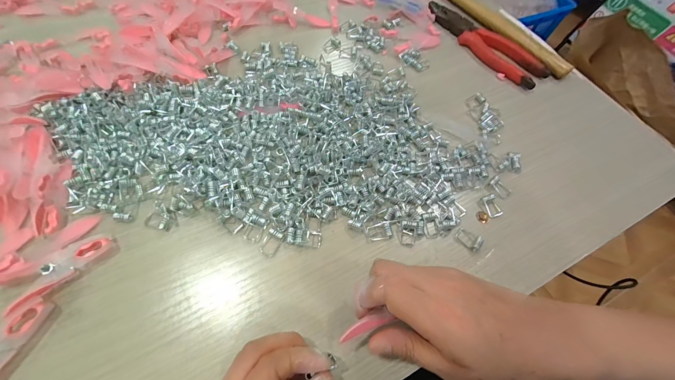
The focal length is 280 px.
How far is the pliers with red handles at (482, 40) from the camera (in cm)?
38.0
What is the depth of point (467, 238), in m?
0.255
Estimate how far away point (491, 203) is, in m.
0.272
